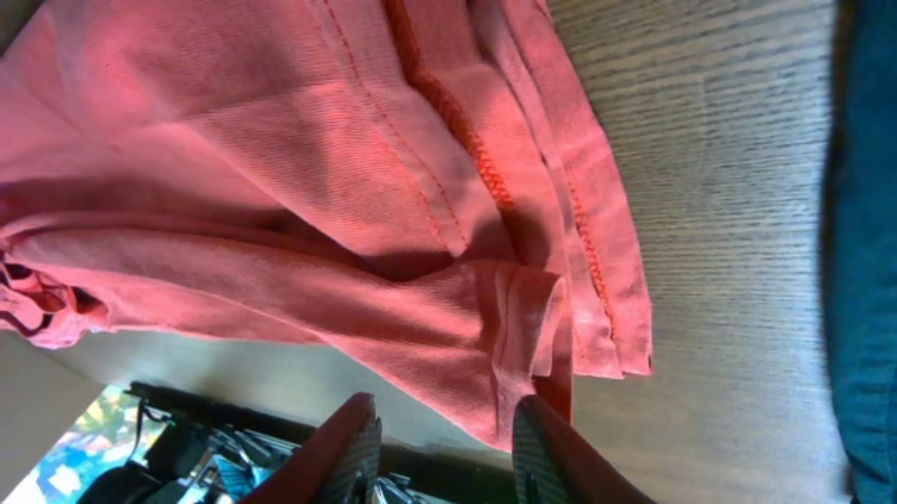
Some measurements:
**Question:** To center the gripper on the navy garment at (861, 275), go left or right?
(a) left
(b) right
**Answer:** b

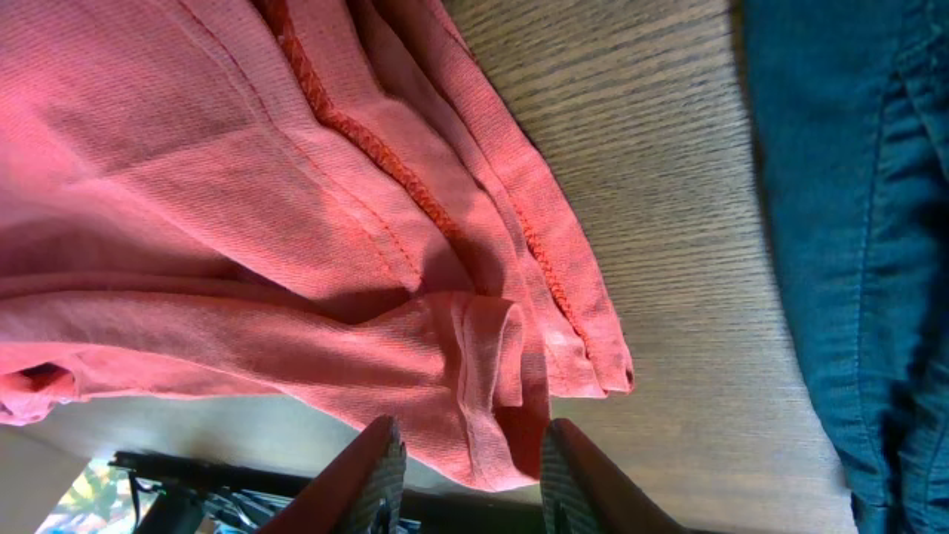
**Question:** To center the gripper on the navy garment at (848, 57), go left or right?
(a) left
(b) right
**Answer:** b

